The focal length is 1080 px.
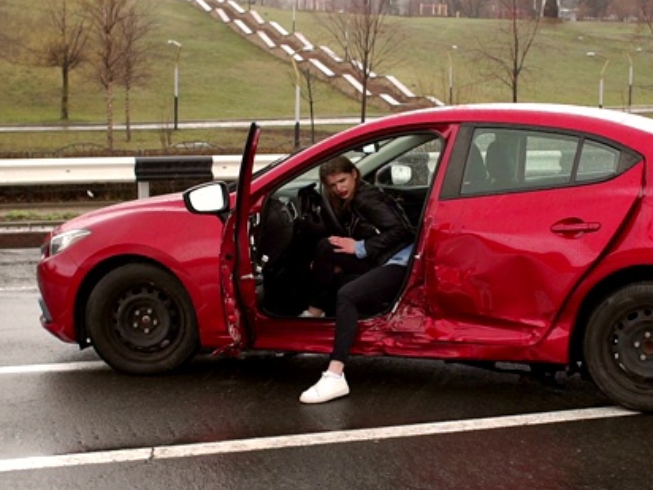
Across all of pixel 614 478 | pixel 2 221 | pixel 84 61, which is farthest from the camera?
pixel 84 61

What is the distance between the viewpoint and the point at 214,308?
626 centimetres

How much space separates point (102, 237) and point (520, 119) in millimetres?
2543

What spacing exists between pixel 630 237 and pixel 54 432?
122 inches

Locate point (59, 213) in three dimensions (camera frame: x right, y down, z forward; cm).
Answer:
(-382, -46, 1578)

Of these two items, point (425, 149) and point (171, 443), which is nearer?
point (171, 443)

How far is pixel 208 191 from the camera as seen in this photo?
623 cm

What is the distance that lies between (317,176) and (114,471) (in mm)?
2449

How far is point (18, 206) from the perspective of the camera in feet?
57.5

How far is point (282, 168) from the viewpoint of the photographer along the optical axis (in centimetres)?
623

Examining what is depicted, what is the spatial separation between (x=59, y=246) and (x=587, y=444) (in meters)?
3.38

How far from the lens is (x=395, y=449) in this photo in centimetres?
514

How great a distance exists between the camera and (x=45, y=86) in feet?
227

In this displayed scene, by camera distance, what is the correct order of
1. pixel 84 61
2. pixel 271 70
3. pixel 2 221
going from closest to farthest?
pixel 2 221
pixel 84 61
pixel 271 70

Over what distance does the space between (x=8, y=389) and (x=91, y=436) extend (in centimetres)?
116

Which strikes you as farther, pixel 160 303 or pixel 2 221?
pixel 2 221

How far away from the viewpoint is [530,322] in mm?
5663

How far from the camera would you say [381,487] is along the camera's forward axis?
466cm

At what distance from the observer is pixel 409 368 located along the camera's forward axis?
660 centimetres

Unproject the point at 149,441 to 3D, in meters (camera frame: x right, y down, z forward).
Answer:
(-0.87, 0.97, 5.39)

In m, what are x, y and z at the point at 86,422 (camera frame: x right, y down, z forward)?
(-1.25, 0.93, 5.74)

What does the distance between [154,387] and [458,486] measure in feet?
7.56

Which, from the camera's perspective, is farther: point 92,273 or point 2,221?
point 2,221
